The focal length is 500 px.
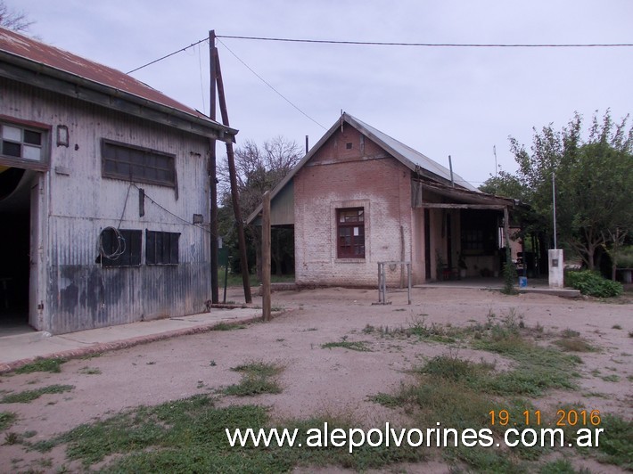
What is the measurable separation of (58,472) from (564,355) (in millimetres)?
6742

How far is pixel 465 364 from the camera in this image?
248 inches

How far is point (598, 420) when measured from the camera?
15.0 ft

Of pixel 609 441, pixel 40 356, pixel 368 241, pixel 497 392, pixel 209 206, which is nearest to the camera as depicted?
pixel 609 441

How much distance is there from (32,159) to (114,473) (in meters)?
7.17

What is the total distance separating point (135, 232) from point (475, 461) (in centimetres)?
883

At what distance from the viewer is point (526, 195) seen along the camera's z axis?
2033 centimetres

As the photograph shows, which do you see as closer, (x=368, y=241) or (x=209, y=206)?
(x=209, y=206)

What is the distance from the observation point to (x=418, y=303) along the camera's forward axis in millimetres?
15289

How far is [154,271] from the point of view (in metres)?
11.3

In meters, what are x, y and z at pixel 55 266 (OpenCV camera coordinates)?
(-4.77, 0.55, 9.20)

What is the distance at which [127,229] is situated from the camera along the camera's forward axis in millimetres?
10656

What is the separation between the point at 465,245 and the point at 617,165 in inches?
356

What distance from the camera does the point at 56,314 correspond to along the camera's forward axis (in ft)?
30.2

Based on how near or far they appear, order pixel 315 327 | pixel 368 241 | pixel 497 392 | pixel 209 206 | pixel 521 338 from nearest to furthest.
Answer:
pixel 497 392 < pixel 521 338 < pixel 315 327 < pixel 209 206 < pixel 368 241

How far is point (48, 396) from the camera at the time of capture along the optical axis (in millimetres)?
5793

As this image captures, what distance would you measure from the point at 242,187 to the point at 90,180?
19.5 m

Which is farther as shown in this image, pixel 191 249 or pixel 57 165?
pixel 191 249

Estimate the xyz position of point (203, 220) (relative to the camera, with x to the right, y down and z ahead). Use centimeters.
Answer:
(-284, -42, 1267)

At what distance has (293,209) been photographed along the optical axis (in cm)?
2116

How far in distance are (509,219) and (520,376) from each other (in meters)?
16.8

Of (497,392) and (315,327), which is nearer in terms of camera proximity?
(497,392)

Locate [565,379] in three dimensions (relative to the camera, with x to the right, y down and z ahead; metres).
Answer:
(3.03, 1.73, 6.13)
